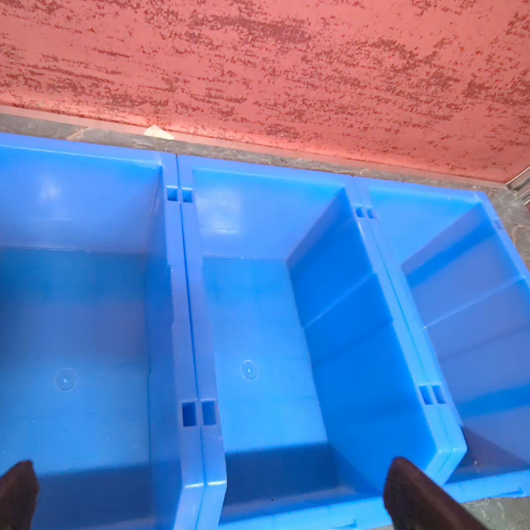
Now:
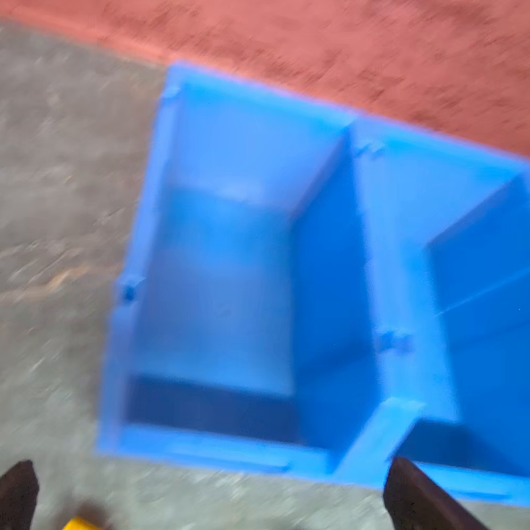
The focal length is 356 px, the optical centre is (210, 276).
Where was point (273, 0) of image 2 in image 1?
[91, 33]
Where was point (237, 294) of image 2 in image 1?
[80, 360]
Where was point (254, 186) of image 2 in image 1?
[91, 236]
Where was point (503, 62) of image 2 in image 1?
[331, 74]
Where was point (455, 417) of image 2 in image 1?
[323, 437]
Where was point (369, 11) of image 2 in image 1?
[192, 37]
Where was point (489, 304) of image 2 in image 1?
[333, 320]
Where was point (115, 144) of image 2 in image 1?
out of view
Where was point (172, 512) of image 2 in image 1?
out of view
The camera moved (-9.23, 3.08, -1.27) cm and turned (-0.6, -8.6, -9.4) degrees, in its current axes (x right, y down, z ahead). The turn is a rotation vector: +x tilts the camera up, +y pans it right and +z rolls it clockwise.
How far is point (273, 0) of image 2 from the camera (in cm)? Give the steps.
Same point in image 1: (91, 33)
Lens distortion: small, but non-square pixels can throw off triangulation
Estimated depth: about 37.5 cm
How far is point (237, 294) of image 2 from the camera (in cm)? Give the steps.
Same point in image 1: (80, 360)
Lens distortion: small, but non-square pixels can throw off triangulation
Estimated depth: about 31.0 cm
